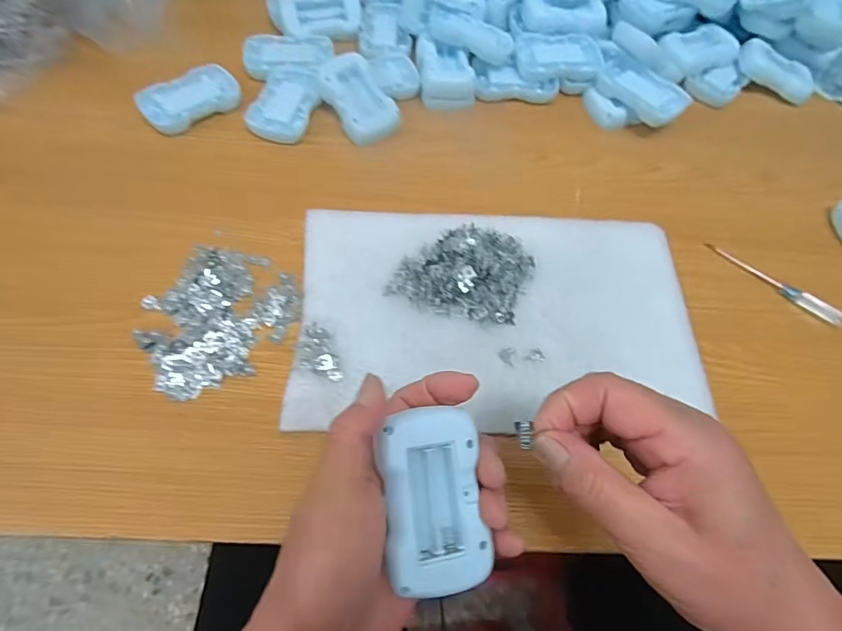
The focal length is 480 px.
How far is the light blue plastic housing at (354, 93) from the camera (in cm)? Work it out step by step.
Endpoints: (332, 58), (384, 137)
Physical size ~ 8.9 cm
Size in the image = sqrt((384 - 332)**2 + (137 - 58)**2) = 95 px
Distance from the camera = focal length * physical size / size in the image = 480 * 8.9 / 95 = 45.0 cm
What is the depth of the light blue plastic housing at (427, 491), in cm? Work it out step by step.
Endpoints: (424, 406), (443, 597)
Physical size ~ 9.5 cm
Size in the image = sqrt((443 - 424)**2 + (597 - 406)**2) = 192 px
Distance from the camera = focal length * physical size / size in the image = 480 * 9.5 / 192 = 23.8 cm
